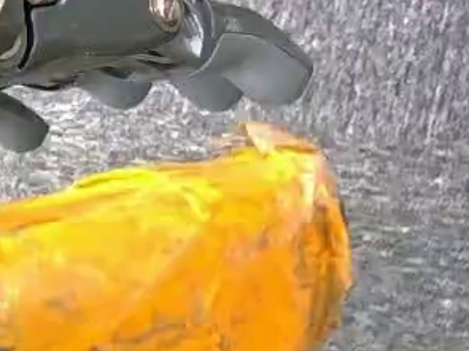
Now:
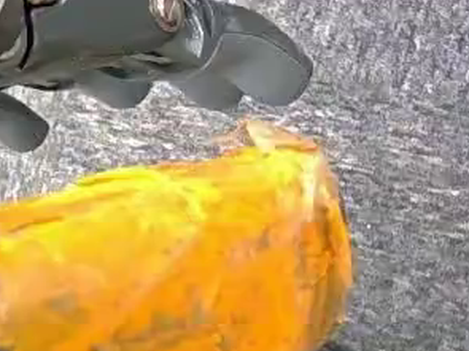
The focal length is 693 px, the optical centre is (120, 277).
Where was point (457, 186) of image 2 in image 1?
[406, 223]
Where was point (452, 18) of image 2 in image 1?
[387, 65]
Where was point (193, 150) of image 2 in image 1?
hidden
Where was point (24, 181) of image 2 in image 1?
out of view
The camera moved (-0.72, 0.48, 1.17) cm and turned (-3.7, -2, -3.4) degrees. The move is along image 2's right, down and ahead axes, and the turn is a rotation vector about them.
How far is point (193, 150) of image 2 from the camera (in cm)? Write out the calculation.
In image 1: hidden, so can't triangulate
Depth ≈ 61.7 cm
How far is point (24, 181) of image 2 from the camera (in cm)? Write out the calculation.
In image 1: out of view, so can't triangulate
Depth ≈ 71.0 cm
